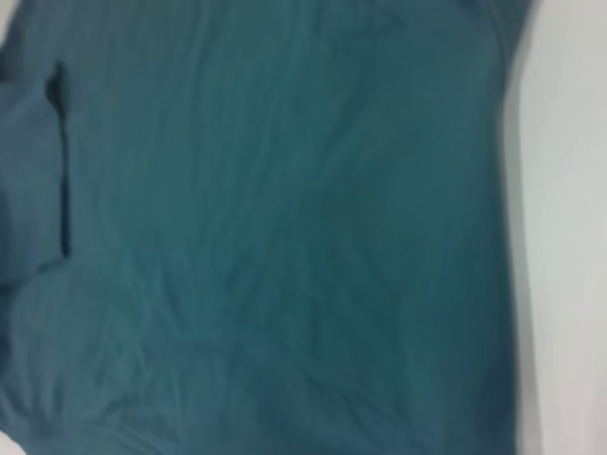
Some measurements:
[INFO] measured distance the spot at column 436, row 96 to the shirt seen at column 285, row 238: 10.7cm
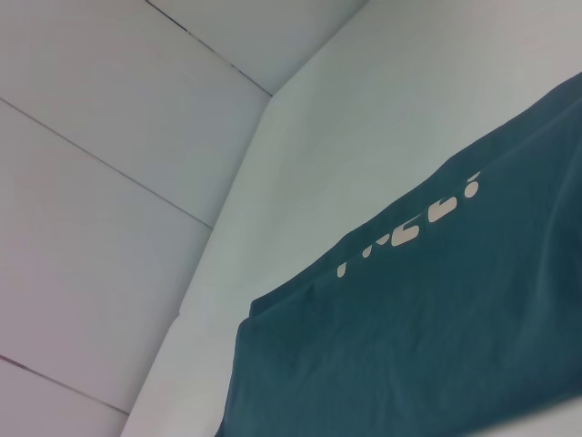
[INFO] measured distance the lettering seen at column 414, row 228 to the white panelled wall seen at column 91, row 182: 70.9cm
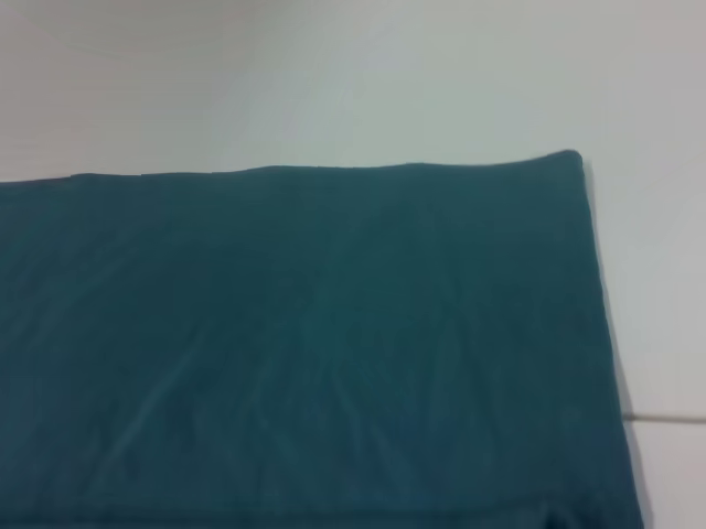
[INFO] measured distance the blue shirt seen at column 310, row 332 to the spot at column 88, row 84: 39.9cm
